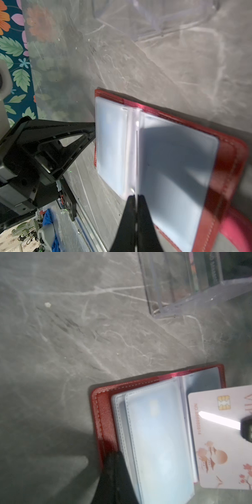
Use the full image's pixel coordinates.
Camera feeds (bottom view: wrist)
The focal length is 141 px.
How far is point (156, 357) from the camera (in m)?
0.124
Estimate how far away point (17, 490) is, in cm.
7.6
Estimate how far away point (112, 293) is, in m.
0.106
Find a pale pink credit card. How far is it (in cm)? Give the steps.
Position in the image: (227, 448)
Endpoints: (224, 388), (233, 489)
Size in pixels = sqrt((233 - 224)^2 + (489 - 388)^2) = 101 px
Real size: about 8.4 cm
Depth = focal length * real size / size in pixels = 141 * 8.4 / 101 = 11.7 cm
